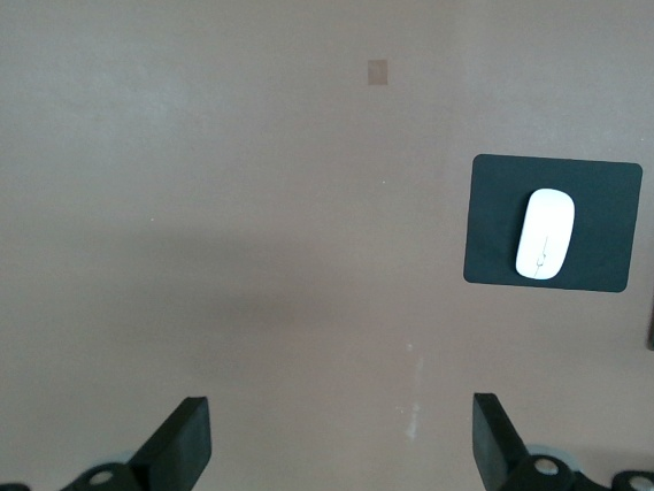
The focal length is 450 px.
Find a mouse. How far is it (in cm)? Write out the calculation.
Position in the image: (549, 209)
Opposite edges: (536, 278), (555, 189)
Size in pixels = sqrt((555 - 536)^2 + (278 - 189)^2) = 91 px
True size ≈ 11.1 cm
Distance = focal length * true size / size in pixels = 450 * 11.1 / 91 = 54.9 cm
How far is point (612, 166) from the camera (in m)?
0.541
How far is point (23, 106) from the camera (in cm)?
56.6
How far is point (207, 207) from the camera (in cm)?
57.3
